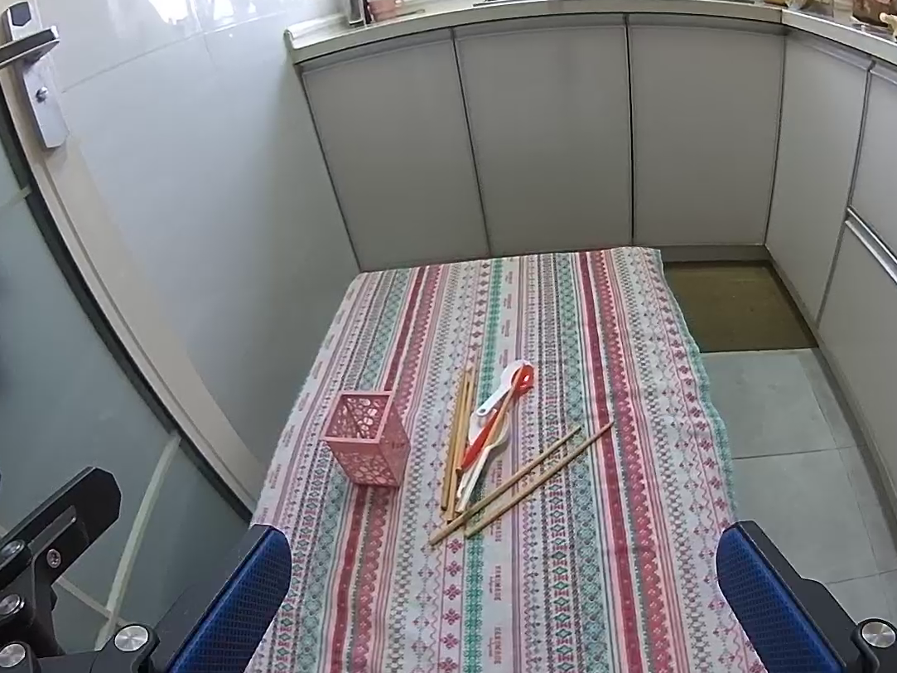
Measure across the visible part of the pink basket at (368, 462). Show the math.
True span ≈ 11.9 cm
Edge pixels: (366, 391), (366, 484)
Span in pixels = 484 − 391 = 93 px
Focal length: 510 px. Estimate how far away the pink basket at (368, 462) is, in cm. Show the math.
Depth = focal length × true span / span in pixels = 510 × 11.9 / 93 = 65.3 cm
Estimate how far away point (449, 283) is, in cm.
94.5
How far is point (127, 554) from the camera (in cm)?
44.7
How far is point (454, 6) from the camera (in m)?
1.258
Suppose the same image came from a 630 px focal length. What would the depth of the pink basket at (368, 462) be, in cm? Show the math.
Depth = focal length × true span / span in pixels = 630 × 11.9 / 93 = 80.6 cm
